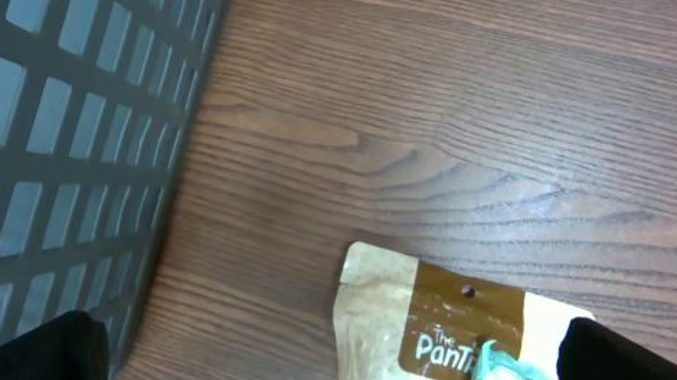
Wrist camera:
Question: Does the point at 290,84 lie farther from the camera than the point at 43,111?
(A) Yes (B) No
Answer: A

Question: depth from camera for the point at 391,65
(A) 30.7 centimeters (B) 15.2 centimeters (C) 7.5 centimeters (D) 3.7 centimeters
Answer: A

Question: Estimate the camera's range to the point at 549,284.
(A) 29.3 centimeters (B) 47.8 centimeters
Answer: A

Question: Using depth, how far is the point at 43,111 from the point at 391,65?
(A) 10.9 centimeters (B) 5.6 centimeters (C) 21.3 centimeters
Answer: C

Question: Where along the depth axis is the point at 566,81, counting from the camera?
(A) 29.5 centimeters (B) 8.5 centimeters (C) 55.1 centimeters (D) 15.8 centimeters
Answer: A

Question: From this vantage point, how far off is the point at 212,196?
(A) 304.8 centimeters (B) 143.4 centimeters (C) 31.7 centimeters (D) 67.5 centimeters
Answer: C

